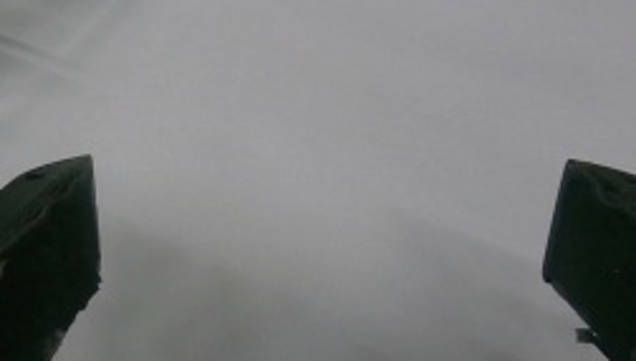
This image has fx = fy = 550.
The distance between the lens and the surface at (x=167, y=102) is 6.6 in.
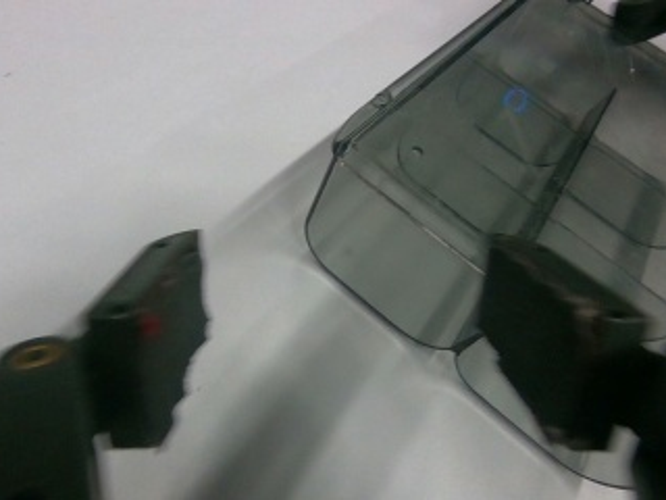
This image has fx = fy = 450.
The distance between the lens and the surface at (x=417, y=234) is 6.8 in.
